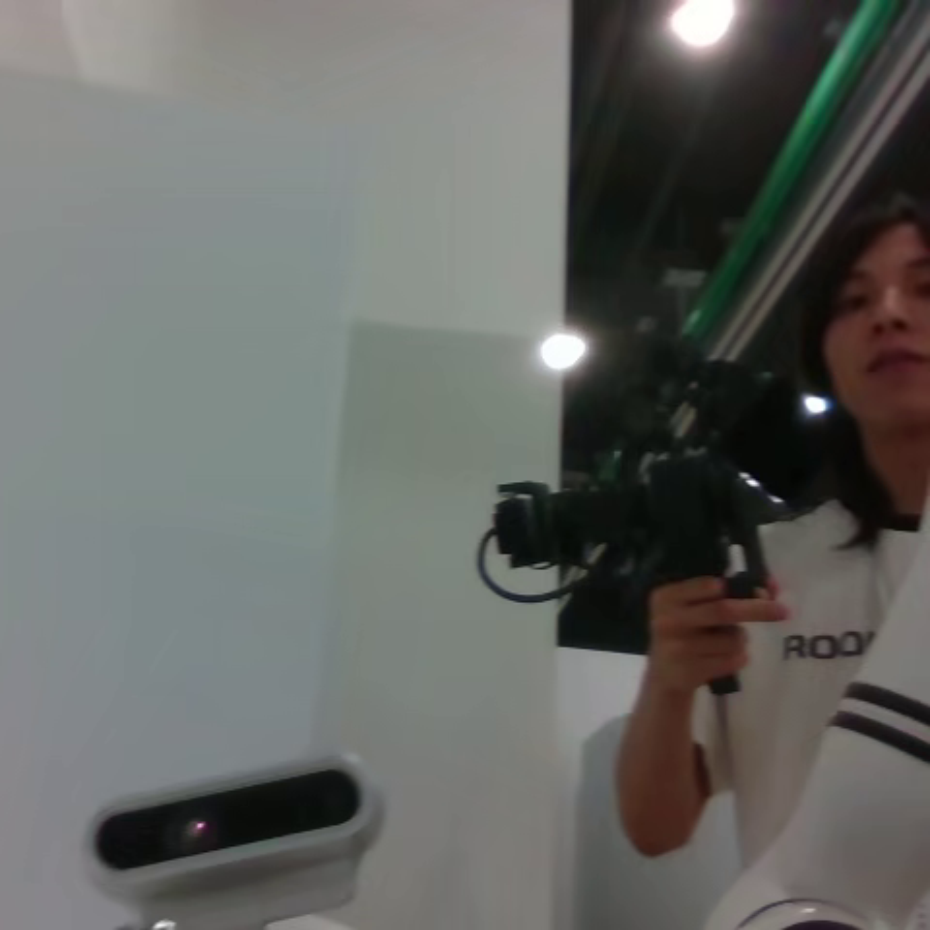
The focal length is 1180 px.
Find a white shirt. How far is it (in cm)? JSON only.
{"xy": [760, 735], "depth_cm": 113.9}
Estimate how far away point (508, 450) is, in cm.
203.8
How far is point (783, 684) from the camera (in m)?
1.131
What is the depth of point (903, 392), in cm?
109.3
